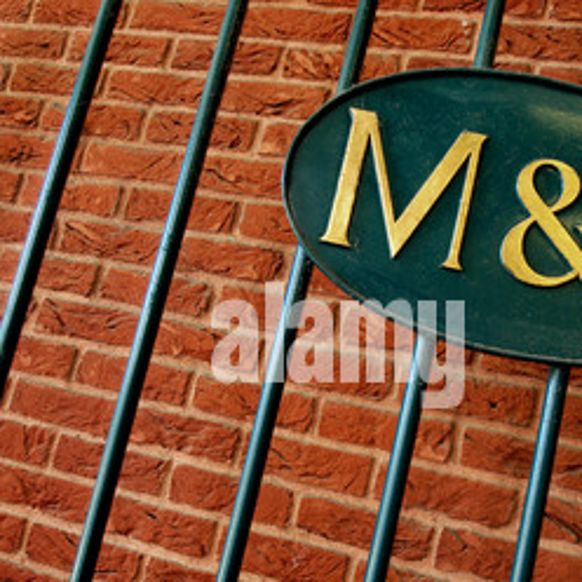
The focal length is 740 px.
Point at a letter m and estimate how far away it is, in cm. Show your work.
Position in the image: (418, 202)
Edges: (339, 184), (472, 191)
Size in pixels = sqrt((472 - 339)**2 + (191 - 184)**2) = 133 px
Actual size ~ 19.7 cm
Depth = focal length * actual size / size in pixels = 740 * 19.7 / 133 = 109.6 cm
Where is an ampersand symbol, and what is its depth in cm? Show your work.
Position in the image: (552, 233)
Edges: (536, 160), (562, 282)
Size in pixels = sqrt((562 - 536)**2 + (282 - 160)**2) = 125 px
Actual size ~ 18.0 cm
Depth = focal length * actual size / size in pixels = 740 * 18.0 / 125 = 106.6 cm
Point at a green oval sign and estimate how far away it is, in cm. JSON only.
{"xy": [524, 217], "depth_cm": 108.5}
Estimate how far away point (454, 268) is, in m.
1.073
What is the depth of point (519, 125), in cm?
110.8
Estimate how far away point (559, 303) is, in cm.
106.5
